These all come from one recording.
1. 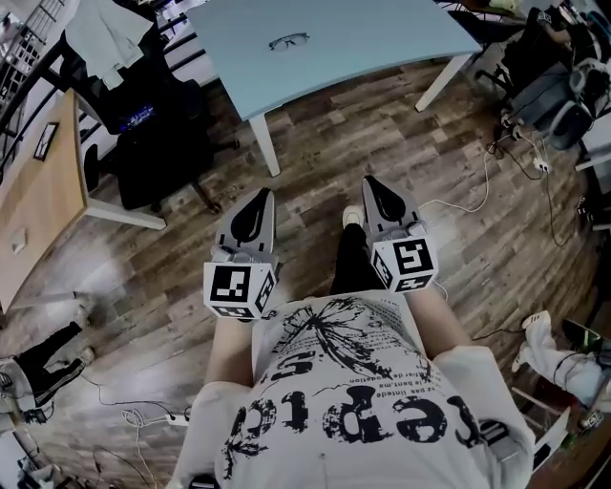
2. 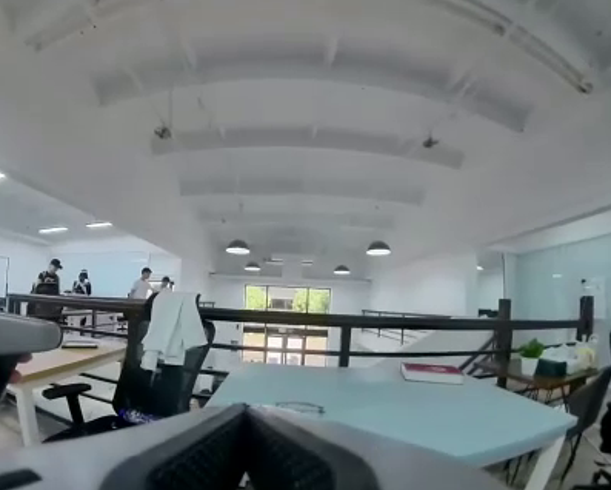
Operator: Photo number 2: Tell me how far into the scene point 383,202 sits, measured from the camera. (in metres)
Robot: 5.68m
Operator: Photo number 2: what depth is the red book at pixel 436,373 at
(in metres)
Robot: 0.94m
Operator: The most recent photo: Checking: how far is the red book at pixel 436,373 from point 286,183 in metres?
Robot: 4.78m
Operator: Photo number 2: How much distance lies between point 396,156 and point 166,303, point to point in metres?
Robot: 4.45m
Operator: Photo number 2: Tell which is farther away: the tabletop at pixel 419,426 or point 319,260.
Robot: Point 319,260
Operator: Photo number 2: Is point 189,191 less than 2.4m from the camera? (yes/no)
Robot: No
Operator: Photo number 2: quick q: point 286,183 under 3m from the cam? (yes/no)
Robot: No
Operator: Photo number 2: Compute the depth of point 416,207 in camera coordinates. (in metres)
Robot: 5.81m
